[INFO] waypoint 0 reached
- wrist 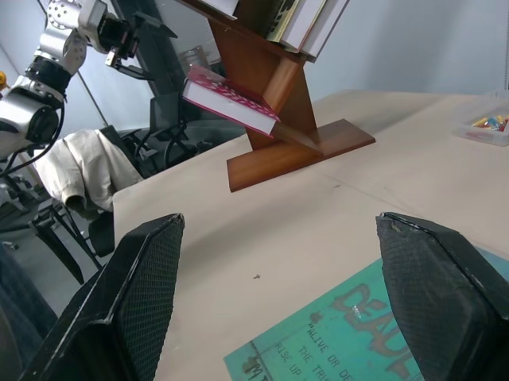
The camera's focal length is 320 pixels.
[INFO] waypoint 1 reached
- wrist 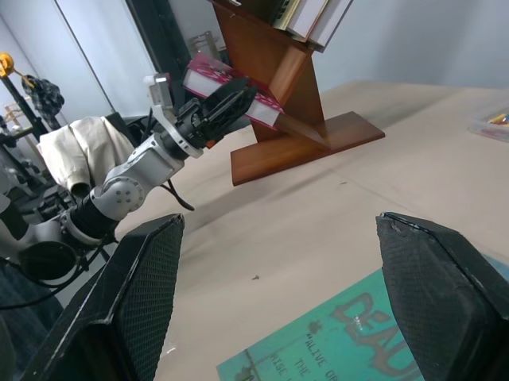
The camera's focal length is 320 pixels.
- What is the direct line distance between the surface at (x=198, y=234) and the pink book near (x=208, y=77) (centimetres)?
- 23.9cm
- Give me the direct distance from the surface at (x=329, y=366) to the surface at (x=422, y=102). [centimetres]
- 56.4cm
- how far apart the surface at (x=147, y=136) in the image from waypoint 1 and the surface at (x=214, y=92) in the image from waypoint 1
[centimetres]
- 11.8cm
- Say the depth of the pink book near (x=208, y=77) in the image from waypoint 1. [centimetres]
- 45.6cm
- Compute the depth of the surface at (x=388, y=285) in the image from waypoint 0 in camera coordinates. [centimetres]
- 9.4cm
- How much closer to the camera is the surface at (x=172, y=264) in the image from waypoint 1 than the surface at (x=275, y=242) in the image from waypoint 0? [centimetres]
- 33.2cm
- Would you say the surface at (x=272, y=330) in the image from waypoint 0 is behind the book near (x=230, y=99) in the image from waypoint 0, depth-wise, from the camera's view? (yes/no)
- No
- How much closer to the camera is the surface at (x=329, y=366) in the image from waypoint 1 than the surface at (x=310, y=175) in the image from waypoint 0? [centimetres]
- 32.5cm
